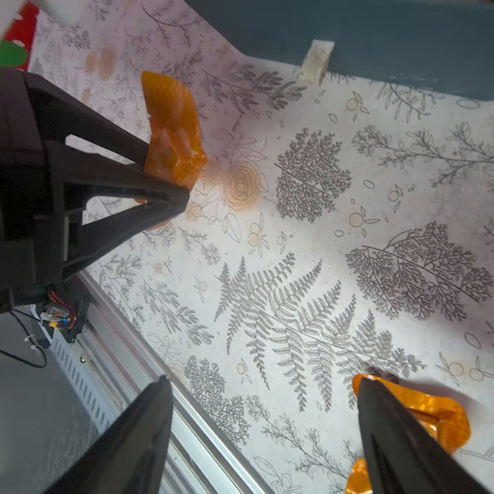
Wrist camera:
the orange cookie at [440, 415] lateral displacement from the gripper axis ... Right 9.5 cm
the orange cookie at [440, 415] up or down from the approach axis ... Down
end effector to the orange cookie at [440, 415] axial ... 3.3 cm
